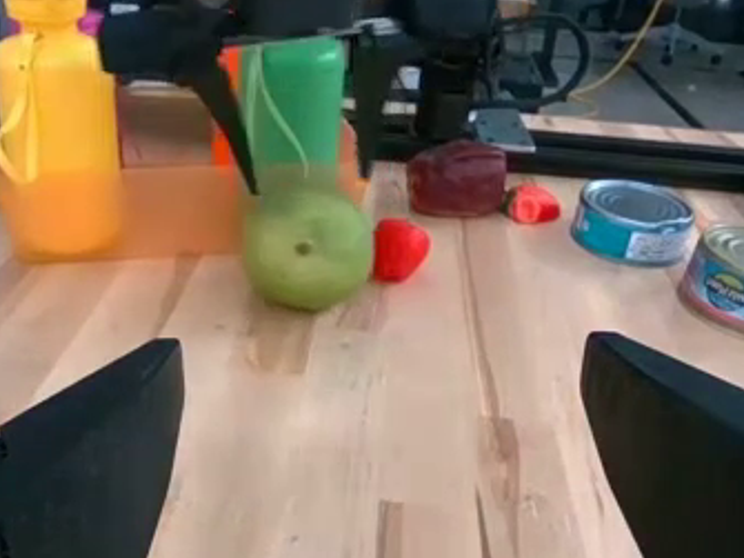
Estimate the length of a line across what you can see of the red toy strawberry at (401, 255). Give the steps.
Actual size ≈ 4.0 cm
Edges: (399, 280), (404, 221)
Size in pixels = sqrt((404 - 399)^2 + (280 - 221)^2) = 59 px
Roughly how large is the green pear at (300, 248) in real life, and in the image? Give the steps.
Actual size ≈ 7.4 cm
Edges: (245, 248), (372, 248)
Size in pixels = 372 - 245 = 127 px
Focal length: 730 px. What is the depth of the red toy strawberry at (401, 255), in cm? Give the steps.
Distance = focal length * actual size / size in pixels = 730 * 4.0 / 59 = 49.5 cm
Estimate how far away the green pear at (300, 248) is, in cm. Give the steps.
Distance = focal length * actual size / size in pixels = 730 * 7.4 / 127 = 42.5 cm
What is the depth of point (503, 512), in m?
0.317
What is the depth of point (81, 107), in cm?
43.8
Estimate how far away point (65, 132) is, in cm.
43.8
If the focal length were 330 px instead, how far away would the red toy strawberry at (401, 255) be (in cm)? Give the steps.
Distance = focal length * actual size / size in pixels = 330 * 4.0 / 59 = 22.4 cm
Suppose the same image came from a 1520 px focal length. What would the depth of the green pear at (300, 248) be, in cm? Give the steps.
Distance = focal length * actual size / size in pixels = 1520 * 7.4 / 127 = 88.6 cm
